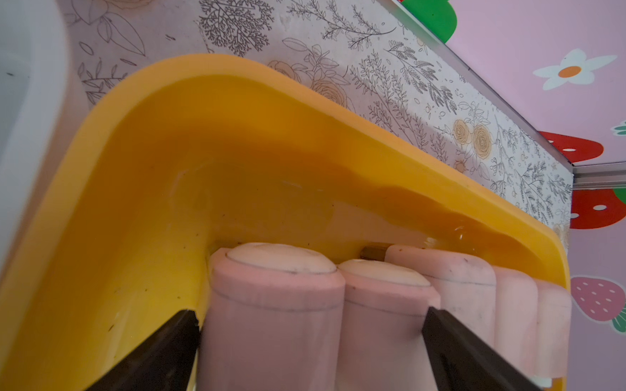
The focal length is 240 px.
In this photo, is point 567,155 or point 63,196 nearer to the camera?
point 63,196

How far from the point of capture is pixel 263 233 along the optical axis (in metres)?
0.164

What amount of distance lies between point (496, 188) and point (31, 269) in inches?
15.30

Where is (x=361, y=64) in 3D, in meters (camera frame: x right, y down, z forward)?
(0.043, -0.108, 0.211)

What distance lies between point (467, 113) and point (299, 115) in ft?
0.834

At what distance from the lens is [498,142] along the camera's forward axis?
1.009 ft

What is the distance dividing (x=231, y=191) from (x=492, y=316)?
176 millimetres

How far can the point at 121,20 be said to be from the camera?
13.3cm

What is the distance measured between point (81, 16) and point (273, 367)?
0.186m

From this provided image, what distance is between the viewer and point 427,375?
0.339ft

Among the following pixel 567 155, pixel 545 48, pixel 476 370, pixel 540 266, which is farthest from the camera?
pixel 567 155

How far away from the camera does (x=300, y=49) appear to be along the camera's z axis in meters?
0.184

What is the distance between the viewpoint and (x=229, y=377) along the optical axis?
7.5 centimetres

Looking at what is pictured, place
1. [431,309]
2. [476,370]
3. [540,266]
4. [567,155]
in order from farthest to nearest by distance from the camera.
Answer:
[567,155] → [540,266] → [431,309] → [476,370]

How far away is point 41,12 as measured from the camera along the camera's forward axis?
69 mm

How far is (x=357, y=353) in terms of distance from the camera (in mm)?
104

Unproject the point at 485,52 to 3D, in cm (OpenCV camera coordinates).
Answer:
(21.0, -16.3, 29.0)

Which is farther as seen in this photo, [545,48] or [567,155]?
[567,155]

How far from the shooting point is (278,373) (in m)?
0.075

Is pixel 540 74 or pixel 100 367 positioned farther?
pixel 540 74

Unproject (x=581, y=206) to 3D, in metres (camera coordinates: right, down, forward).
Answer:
(0.503, 0.019, 0.456)

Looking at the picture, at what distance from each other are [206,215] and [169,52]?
9.6cm

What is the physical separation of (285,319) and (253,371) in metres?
0.017
